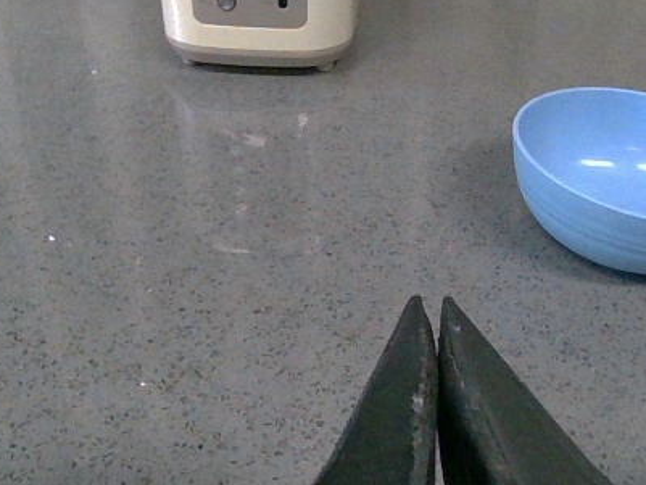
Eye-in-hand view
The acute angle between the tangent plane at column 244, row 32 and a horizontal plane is 89 deg.
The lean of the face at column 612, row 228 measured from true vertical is 14 deg.
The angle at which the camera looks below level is 39 deg.
